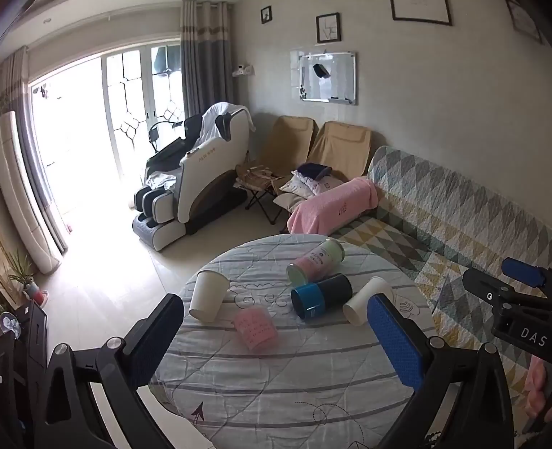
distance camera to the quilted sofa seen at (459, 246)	936 millimeters
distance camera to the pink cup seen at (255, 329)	329 millimeters
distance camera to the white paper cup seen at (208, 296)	391 millimeters
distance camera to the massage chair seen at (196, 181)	1681 millimeters
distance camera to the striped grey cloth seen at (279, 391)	278 millimeters
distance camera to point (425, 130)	1096 millimeters
